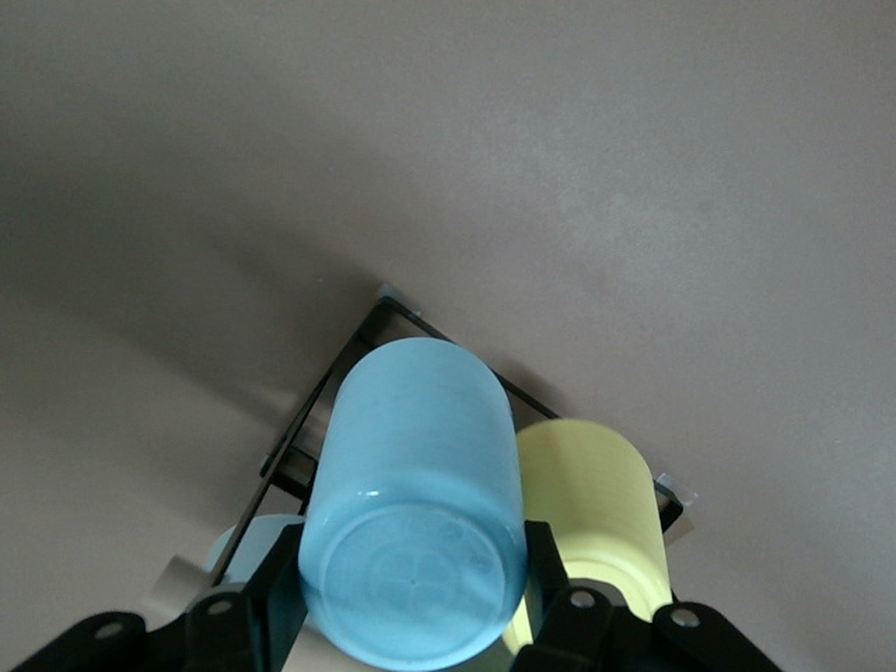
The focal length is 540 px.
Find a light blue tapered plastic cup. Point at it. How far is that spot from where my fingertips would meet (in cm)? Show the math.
Where the fingertips would meet: at (418, 547), depth ≈ 16.4 cm
Light blue tapered plastic cup: at (412, 553), depth ≈ 12.9 cm
Ahead = object depth - fingertip depth = 12.9 - 16.4 = -3.5 cm
Right of the fingertips ≈ 0.1 cm
Down from the fingertips ≈ -1.2 cm
Distance = sqrt(ahead^2 + right^2 + down^2) = sqrt((-3.5)^2 + 0.1^2 + (-1.2)^2) = 3.7 cm
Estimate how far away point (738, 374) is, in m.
0.325
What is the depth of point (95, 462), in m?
0.326
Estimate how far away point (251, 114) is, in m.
0.272
